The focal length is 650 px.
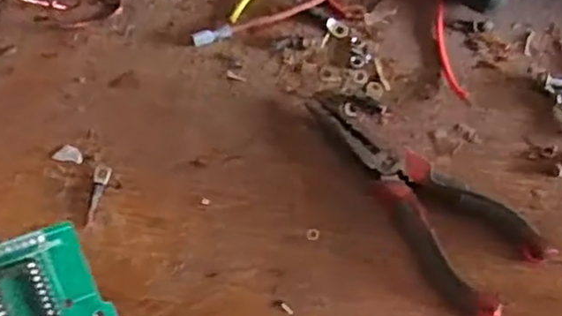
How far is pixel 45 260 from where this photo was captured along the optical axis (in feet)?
0.737

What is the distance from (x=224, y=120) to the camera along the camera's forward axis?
14.98 inches

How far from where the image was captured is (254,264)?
1.127ft

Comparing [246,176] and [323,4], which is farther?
[323,4]

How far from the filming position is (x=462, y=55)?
399mm

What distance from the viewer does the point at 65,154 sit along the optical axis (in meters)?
0.374

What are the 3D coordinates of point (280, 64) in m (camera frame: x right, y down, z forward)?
(0.000, -0.055, 0.397)

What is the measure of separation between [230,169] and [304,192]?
0.044 meters

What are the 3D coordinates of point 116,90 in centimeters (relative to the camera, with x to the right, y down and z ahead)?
(-9.4, -3.8, 39.2)

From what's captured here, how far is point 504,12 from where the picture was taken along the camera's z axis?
41.3 cm

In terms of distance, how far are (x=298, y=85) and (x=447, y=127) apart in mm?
91

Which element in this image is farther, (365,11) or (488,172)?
(365,11)

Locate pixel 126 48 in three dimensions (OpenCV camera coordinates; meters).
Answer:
(-0.090, -0.064, 0.405)

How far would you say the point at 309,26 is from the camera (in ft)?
1.334

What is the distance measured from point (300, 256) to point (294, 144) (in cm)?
6.5

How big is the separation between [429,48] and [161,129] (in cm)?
16.7

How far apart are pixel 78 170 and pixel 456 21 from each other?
24.0cm

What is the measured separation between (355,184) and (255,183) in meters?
0.055

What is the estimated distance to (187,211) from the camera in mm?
358

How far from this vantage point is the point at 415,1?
412 mm
